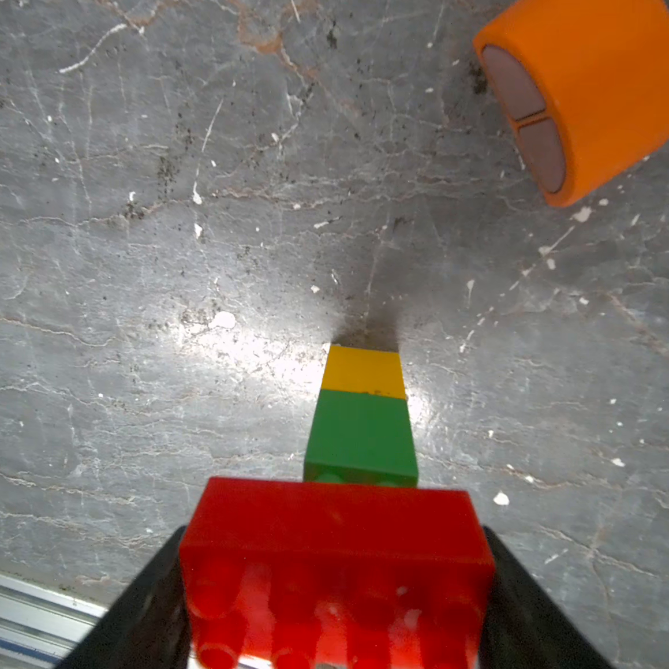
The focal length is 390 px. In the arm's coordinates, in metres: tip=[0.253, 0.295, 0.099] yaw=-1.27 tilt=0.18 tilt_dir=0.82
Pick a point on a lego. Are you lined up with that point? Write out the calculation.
Lego: pixel (329, 574)
Where the gripper would land: (340, 545)
Error right in the picture ~ -0.001 m
Error up in the picture ~ 0.010 m, after correcting for the viewing angle (in raw pixels, the point is below the landing spot)
Picture right, in the arm's axes = (cos(yaw), sin(yaw)) = (cos(-1.27), sin(-1.27)) = (0.296, -0.955)
Picture up, in the arm's axes = (-sin(yaw), cos(yaw)) = (0.955, 0.296)
Move = error right * picture right + error up * picture up = -0.001 * (0.296, -0.955) + 0.010 * (0.955, 0.296) = (0.009, 0.004) m
New position = tip + move = (0.253, 0.295) + (0.009, 0.004) = (0.262, 0.299) m
Distance to move = sqrt(0.009**2 + 0.004**2) = 0.010 m
Lined up (within 0.02 m)? 0.010 < 0.02, so yes
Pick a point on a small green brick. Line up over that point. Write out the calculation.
Small green brick: pixel (359, 444)
Where the gripper would land: (340, 545)
Error right in the picture ~ 0.004 m
Error up in the picture ~ 0.012 m
Picture right, in the arm's axes = (cos(yaw), sin(yaw)) = (cos(-1.27), sin(-1.27)) = (0.296, -0.955)
Picture up, in the arm's axes = (-sin(yaw), cos(yaw)) = (0.955, 0.296)
Move = error right * picture right + error up * picture up = 0.004 * (0.296, -0.955) + 0.012 * (0.955, 0.296) = (0.013, 0.000) m
New position = tip + move = (0.253, 0.295) + (0.013, 0.000) = (0.266, 0.295) m
Distance to move = sqrt(0.013**2 + 0.000**2) = 0.013 m
Lined up before the move (within 0.02 m)? 0.013 < 0.02, so yes
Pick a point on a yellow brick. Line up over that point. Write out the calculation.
Yellow brick: pixel (363, 372)
Where the gripper would land: (340, 545)
Error right in the picture ~ 0.003 m
Error up in the picture ~ 0.015 m
Picture right, in the arm's axes = (cos(yaw), sin(yaw)) = (cos(-1.27), sin(-1.27)) = (0.296, -0.955)
Picture up, in the arm's axes = (-sin(yaw), cos(yaw)) = (0.955, 0.296)
Move = error right * picture right + error up * picture up = 0.003 * (0.296, -0.955) + 0.015 * (0.955, 0.296) = (0.015, 0.002) m
New position = tip + move = (0.253, 0.295) + (0.015, 0.002) = (0.268, 0.297) m
Distance to move = sqrt(0.015**2 + 0.002**2) = 0.015 m
Lined up before the move (within 0.02 m)? 0.015 < 0.02, so yes
